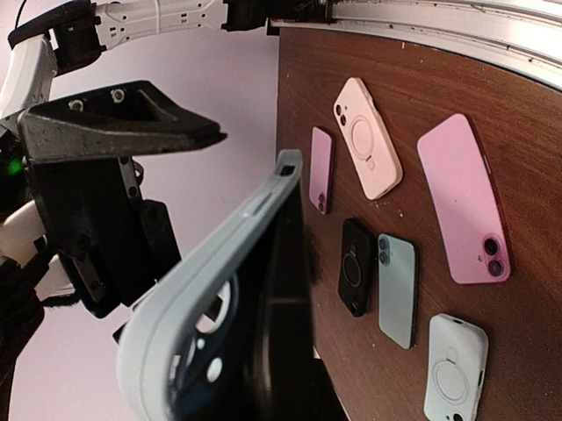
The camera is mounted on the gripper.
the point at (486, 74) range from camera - 7 in
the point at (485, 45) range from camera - 7 in
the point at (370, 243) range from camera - 15 in
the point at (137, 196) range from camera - 6 in
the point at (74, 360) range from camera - 26 in
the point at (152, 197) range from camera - 31 in
